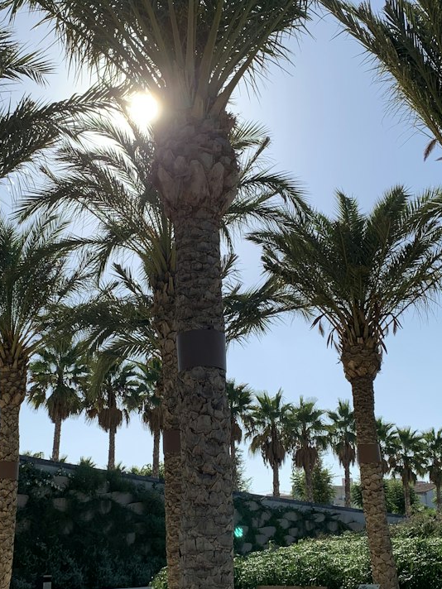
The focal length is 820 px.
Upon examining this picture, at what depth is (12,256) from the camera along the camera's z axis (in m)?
15.3

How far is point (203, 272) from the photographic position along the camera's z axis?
7040 millimetres

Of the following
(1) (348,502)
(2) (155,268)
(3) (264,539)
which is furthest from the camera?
(1) (348,502)

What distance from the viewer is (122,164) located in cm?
1408

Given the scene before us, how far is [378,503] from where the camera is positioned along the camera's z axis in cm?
1439

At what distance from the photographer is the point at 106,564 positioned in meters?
25.7

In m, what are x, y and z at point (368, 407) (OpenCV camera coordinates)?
(2.74, 2.11, 15.36)

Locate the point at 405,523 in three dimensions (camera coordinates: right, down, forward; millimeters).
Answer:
(5604, 6988, 25132)

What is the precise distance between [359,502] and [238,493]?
28660 millimetres

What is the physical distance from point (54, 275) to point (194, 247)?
855 cm

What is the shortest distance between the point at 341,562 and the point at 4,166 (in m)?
10.1

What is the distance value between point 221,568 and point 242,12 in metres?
4.94

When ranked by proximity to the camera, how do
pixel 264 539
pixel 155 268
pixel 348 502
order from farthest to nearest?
1. pixel 348 502
2. pixel 264 539
3. pixel 155 268

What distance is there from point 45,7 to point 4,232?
745cm

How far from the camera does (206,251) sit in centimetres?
713

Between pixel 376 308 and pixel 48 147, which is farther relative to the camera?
pixel 376 308

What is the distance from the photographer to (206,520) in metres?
6.41

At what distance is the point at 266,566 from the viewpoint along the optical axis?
17018mm

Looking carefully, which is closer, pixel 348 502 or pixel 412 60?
pixel 412 60

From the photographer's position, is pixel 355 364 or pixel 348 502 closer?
pixel 355 364

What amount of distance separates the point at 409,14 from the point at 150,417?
105 ft

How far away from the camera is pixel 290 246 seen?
15.7 meters

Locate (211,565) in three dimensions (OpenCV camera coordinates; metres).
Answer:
(-0.07, 2.10, 6.31)
